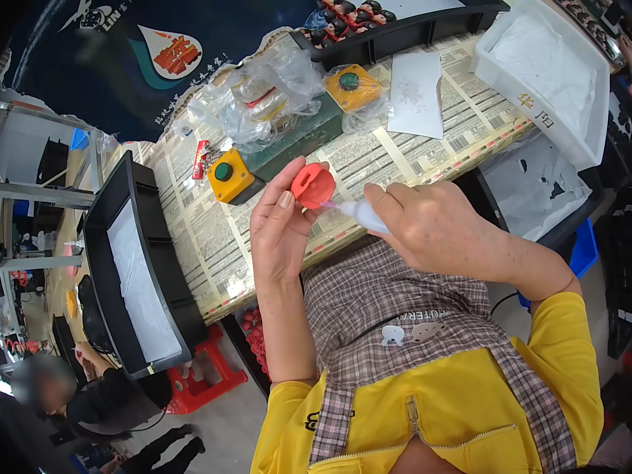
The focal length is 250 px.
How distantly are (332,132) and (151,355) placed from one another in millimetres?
668

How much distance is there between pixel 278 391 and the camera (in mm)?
319

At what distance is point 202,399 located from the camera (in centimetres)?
93.8

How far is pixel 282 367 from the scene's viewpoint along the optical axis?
338 millimetres

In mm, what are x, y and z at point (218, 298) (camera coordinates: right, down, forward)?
(-183, 114, 423)

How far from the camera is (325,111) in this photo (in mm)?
316

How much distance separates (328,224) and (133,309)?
0.55 meters

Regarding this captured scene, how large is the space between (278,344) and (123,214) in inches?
21.68

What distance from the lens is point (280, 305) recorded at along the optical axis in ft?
1.00

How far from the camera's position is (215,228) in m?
0.43

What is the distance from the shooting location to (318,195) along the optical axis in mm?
275

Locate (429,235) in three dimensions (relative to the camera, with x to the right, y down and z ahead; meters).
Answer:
(0.086, -0.001, 0.172)

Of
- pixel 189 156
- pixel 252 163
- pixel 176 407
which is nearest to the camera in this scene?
pixel 252 163

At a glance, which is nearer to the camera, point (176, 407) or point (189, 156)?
point (189, 156)

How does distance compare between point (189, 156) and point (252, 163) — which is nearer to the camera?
point (252, 163)

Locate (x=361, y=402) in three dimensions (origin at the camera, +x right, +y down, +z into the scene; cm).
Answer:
(4.7, 18.3, 22.3)

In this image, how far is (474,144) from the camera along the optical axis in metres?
0.31

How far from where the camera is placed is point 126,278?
49.8 cm

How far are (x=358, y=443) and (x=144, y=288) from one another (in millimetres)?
551

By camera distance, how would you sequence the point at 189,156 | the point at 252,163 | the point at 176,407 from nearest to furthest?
the point at 252,163 < the point at 189,156 < the point at 176,407

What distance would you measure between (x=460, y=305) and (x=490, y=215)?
0.21 metres

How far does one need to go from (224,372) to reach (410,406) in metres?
1.32
